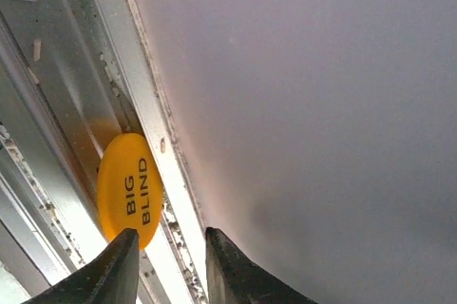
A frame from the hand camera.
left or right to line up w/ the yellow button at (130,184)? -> left
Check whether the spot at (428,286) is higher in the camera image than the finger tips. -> no
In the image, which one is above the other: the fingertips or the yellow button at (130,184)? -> the yellow button at (130,184)
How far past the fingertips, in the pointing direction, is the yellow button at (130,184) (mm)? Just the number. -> 21
